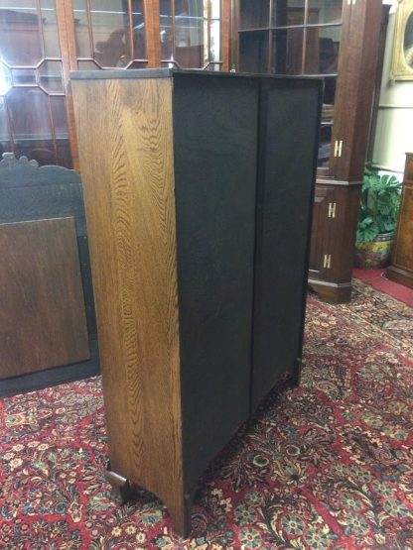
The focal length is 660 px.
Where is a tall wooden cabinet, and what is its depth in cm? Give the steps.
Location: (195, 256)
Edges: (179, 529), (206, 73)
Size in the image = √((206 - 179)² + (529 - 73)²) = 457 px
Actual size ≈ 151.9 cm
Distance from the camera = focal length · actual size / size in the image = 660 · 151.9 / 457 = 219.4 cm
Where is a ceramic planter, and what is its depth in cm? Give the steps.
Location: (374, 252)
Edges: (355, 266), (393, 238)
Size in the image = √((393 - 355)² + (266 - 238)²) = 47 px
Actual size ≈ 30.8 cm
Distance from the camera = focal length · actual size / size in the image = 660 · 30.8 / 47 = 432.5 cm
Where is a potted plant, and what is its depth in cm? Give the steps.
Location: (376, 218)
Edges: (370, 269), (377, 167)
Size in the image = √((377 - 370)² + (269 - 167)²) = 102 px
Actual size ≈ 66.1 cm
Distance from the camera = focal length · actual size / size in the image = 660 · 66.1 / 102 = 427.7 cm
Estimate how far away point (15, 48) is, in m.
3.512
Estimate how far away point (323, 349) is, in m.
3.295
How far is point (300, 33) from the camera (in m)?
3.605
